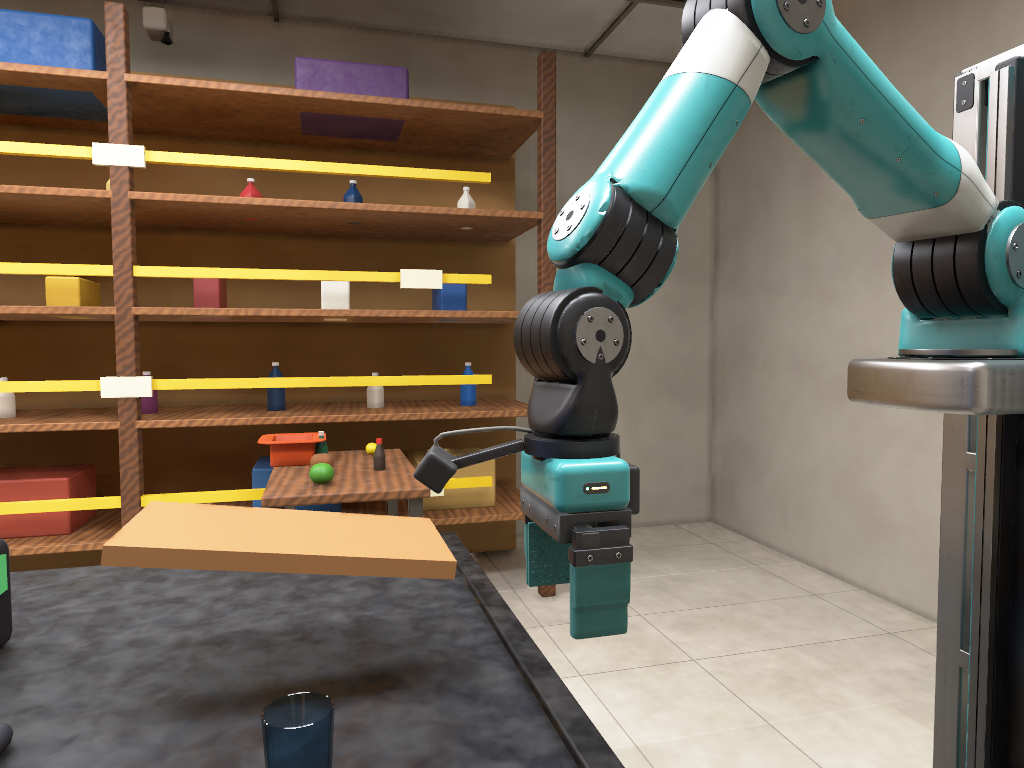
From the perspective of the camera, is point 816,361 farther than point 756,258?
No

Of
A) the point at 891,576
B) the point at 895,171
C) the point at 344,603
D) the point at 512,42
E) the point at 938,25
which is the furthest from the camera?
the point at 512,42

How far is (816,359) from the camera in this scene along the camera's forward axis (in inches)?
158.57

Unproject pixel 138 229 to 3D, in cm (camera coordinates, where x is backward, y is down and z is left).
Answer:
(-373.5, -83.3, 201.3)

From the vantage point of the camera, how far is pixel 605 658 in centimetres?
290.7

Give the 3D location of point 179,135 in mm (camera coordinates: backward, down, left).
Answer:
(-3742, -1342, 1795)

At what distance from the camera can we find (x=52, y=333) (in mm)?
3653

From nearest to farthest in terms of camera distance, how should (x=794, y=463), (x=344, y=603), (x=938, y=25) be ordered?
(x=344, y=603) < (x=938, y=25) < (x=794, y=463)

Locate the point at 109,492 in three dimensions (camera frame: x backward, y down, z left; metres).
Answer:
(-3.764, 0.589, 2.186)

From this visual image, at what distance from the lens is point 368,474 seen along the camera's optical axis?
2.763 m

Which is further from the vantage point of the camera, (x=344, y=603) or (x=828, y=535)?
(x=828, y=535)

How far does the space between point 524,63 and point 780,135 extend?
1.716 m

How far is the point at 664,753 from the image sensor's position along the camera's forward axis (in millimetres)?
2229

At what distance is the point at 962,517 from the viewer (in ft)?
2.950

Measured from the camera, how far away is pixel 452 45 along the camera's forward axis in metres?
4.473

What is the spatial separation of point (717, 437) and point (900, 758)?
9.763 ft

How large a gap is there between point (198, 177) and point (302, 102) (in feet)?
3.096

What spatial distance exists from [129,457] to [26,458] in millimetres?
1057

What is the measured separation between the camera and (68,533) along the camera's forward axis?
3161 mm

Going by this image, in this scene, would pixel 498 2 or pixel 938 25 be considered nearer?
pixel 938 25

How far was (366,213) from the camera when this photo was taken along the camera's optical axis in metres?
3.343

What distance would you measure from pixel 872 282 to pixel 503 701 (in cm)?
347.4

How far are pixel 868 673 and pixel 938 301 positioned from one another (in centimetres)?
260.2
